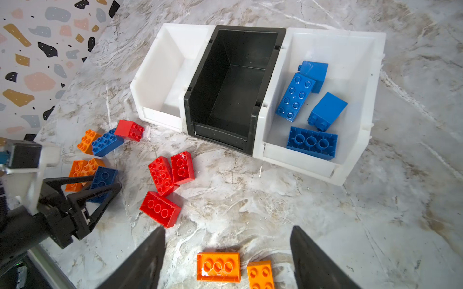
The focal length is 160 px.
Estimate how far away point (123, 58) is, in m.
0.455
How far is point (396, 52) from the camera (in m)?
0.267
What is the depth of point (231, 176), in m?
0.278
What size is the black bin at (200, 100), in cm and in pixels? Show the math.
Real span ~ 18.3 cm
Edge pixels: (213, 142), (245, 27)
Apparent span = sqrt((245 - 213)**2 + (142 - 27)**2) = 119 px
